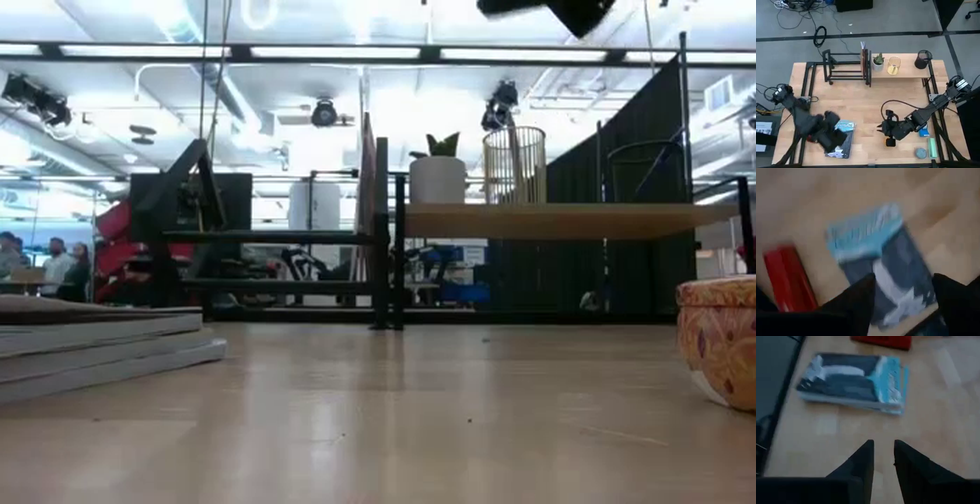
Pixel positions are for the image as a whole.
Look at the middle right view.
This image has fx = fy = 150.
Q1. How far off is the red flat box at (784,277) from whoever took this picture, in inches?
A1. 10

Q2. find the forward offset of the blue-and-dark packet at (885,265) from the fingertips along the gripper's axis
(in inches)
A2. 7

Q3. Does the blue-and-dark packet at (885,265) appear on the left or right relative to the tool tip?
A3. left

